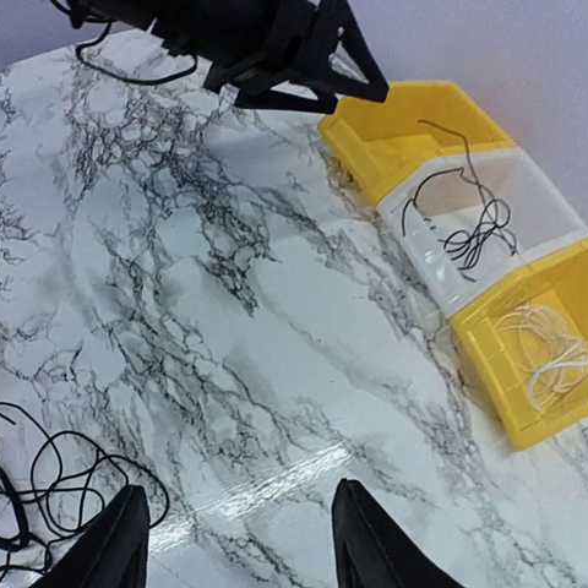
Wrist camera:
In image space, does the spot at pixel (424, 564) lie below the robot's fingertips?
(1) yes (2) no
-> 1
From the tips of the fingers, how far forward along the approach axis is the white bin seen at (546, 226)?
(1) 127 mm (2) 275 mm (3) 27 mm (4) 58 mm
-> 2
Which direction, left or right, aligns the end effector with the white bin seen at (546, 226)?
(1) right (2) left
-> 1
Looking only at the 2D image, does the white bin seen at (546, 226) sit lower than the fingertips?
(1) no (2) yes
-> 1
